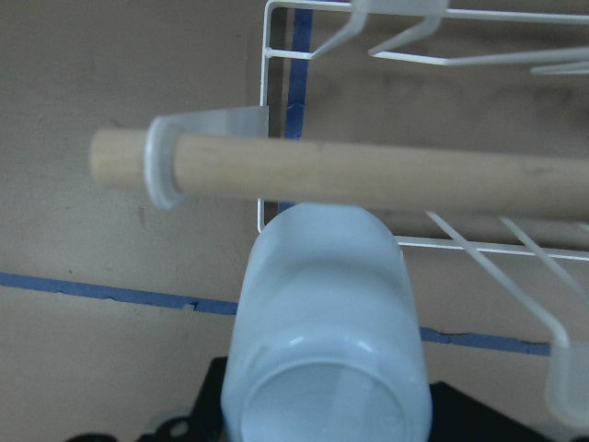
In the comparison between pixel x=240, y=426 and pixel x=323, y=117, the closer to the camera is pixel x=240, y=426.
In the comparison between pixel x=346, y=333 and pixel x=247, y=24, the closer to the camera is pixel x=346, y=333.
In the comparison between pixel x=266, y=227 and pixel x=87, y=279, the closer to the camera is pixel x=266, y=227.
